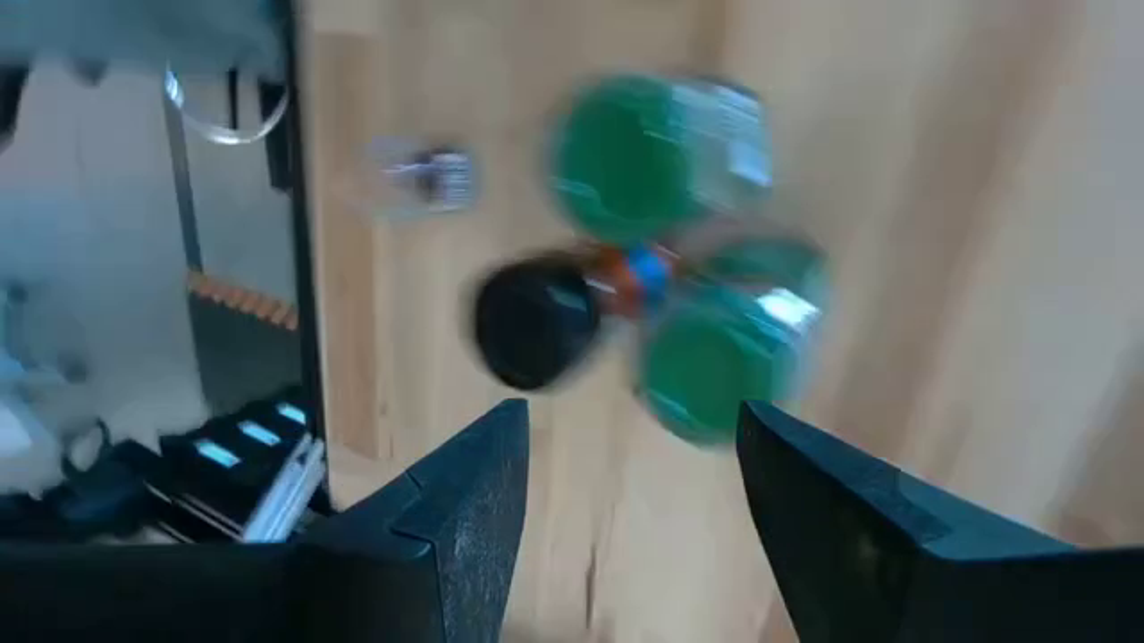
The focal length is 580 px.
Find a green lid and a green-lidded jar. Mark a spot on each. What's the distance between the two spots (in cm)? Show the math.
Green lid: pixel (621, 158), depth ≈ 15.7 cm
Green-lidded jar: pixel (662, 149), depth ≈ 15.0 cm
Offset in the image plane ≈ 1.0 cm
Depth offset = 15.7 − 15.0 = 0.7 cm
Straight-line distance = √(offset in the image plane² + depth offset²) = √(1.0² + 0.7²) = 1.2 cm
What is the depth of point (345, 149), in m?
0.336
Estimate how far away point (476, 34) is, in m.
0.275
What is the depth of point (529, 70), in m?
0.268
